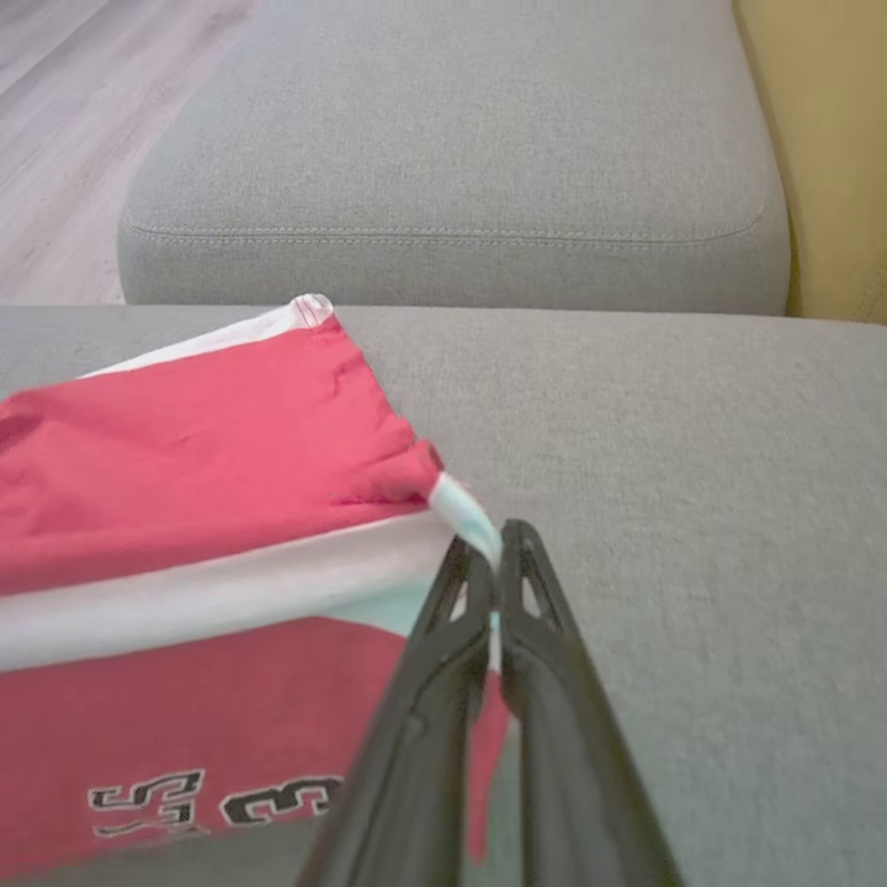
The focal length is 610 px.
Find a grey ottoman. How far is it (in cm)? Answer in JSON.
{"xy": [494, 155], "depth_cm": 45.5}
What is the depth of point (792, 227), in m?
0.48
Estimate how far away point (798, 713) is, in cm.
20.7
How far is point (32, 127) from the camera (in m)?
1.31
